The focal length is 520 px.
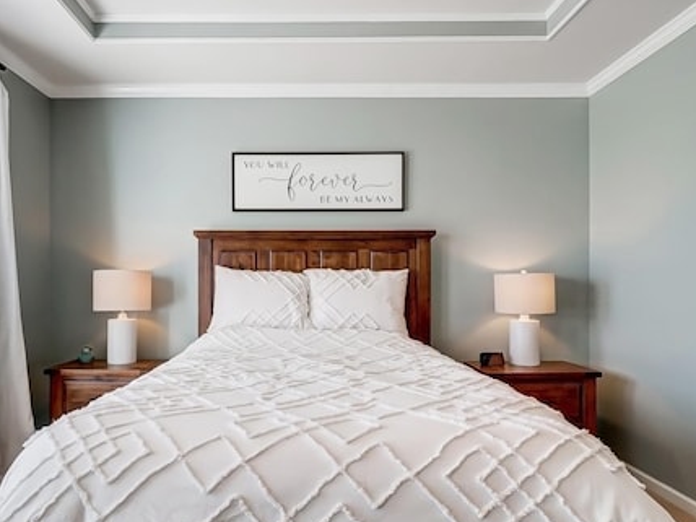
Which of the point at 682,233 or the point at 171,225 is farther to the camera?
the point at 171,225

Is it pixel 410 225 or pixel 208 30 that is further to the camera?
pixel 410 225

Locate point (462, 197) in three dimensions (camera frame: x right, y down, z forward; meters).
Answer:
(0.78, -0.43, 3.72)

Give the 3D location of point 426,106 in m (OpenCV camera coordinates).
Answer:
(0.53, -1.06, 3.72)

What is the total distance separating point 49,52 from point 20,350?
176 cm

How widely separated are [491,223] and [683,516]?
1.98m

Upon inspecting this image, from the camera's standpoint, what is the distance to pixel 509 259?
12.2ft

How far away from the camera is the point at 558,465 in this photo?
4.06 ft

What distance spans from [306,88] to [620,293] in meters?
2.44

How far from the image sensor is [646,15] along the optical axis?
2.87 metres

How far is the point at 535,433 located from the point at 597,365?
2.65 meters

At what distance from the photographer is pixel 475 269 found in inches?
146

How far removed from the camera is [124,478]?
44.5 inches

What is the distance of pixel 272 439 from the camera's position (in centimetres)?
122

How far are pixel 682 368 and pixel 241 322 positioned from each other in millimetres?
2399

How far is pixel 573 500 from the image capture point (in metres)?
1.19

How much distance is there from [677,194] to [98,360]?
11.8 feet

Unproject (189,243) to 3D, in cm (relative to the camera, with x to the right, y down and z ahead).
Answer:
(-110, -12, 356)

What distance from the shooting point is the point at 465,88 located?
3715mm

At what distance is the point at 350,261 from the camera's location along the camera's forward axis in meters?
3.51
